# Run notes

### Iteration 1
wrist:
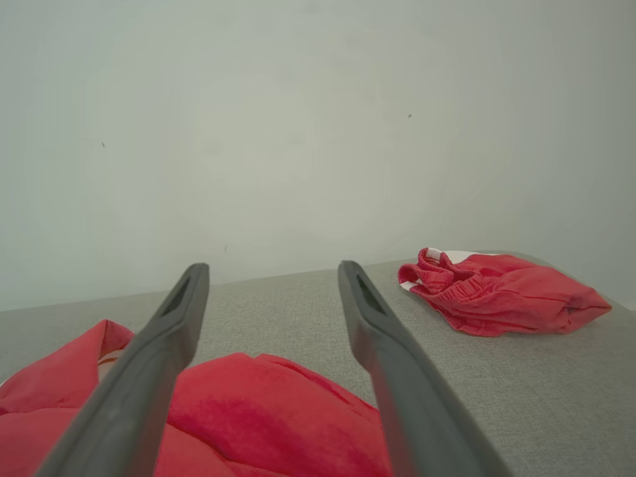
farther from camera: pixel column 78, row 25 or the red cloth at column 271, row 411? Pixel column 78, row 25

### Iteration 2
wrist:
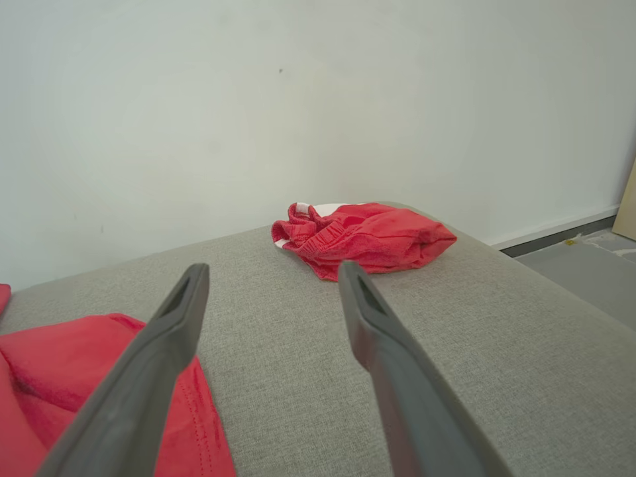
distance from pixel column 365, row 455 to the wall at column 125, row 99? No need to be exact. 59 centimetres

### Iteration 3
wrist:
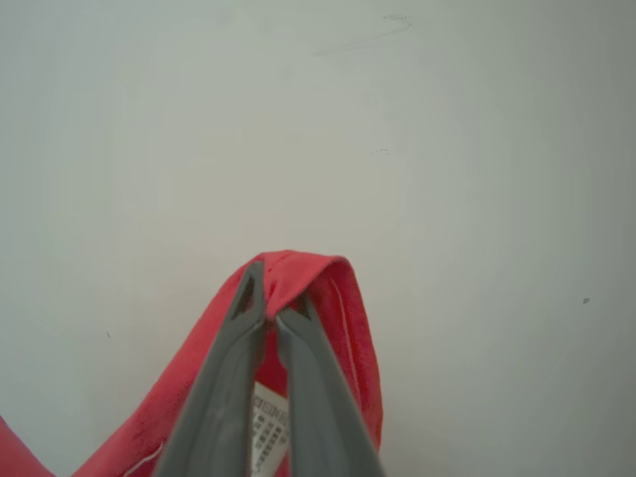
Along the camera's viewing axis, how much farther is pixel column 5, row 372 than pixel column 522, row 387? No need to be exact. 14 centimetres
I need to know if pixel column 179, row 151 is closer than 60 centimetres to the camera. Yep
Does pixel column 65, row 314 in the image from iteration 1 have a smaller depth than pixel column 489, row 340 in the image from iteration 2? Nope
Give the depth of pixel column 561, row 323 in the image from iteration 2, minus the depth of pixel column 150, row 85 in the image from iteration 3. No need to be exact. -10 centimetres
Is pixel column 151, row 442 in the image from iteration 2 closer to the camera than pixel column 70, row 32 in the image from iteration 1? Yep
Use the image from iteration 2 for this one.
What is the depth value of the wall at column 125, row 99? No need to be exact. 51 centimetres
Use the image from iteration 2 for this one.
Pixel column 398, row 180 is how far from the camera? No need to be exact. 72 centimetres
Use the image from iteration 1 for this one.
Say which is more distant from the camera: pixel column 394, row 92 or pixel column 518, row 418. Pixel column 394, row 92
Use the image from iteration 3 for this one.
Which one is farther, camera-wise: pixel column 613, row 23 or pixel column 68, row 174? Pixel column 68, row 174
